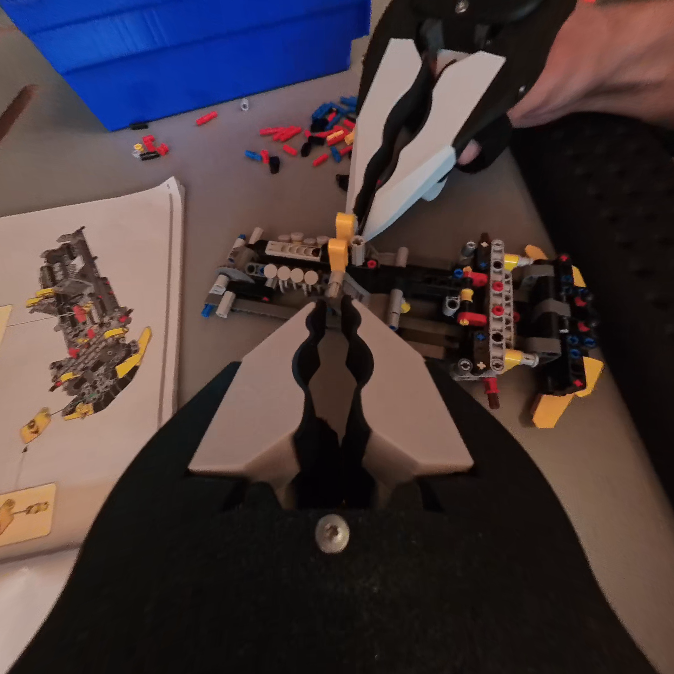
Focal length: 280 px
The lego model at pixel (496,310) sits 15.5 cm from the camera.
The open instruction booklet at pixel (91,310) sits 19.8 cm from the camera.
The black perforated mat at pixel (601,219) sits 18.9 cm from the camera.
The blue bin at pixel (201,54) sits 25.2 cm from the camera.
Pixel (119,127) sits 28.2 cm from the camera.
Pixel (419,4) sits 14.4 cm from the camera.
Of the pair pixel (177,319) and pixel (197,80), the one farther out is pixel (197,80).
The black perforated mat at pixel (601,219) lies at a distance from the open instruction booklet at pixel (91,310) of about 35.3 cm.
